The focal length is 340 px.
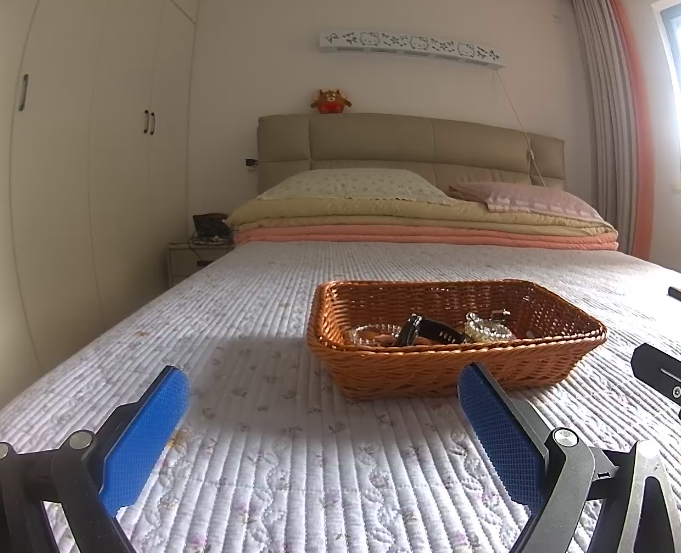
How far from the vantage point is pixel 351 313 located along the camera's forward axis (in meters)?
0.402

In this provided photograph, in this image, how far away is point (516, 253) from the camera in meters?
1.053

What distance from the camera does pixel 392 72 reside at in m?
1.745

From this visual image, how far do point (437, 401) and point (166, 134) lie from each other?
1.892 meters

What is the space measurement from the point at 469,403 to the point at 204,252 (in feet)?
5.671

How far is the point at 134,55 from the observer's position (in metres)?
1.126

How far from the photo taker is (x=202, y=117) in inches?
70.93

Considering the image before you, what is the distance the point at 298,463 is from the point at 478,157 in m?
1.890

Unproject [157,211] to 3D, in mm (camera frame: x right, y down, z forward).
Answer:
(-954, -344, 1570)

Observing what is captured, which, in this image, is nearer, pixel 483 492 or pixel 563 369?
pixel 483 492

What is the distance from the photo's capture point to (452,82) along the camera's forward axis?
1.751 m

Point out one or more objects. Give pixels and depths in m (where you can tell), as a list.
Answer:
- clear bead bracelet (487,331)
- nightstand (193,257): 1.656 m
- black watch (426,331): 0.320 m
- brown wicker basket (457,367)

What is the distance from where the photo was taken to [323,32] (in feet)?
5.312

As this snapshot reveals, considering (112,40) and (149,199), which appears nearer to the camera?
(112,40)

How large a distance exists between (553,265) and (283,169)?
1.387m

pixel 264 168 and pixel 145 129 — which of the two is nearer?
pixel 145 129

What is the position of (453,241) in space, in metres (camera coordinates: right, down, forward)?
(0.417, -0.127, 1.199)

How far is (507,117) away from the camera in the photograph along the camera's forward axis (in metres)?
1.791
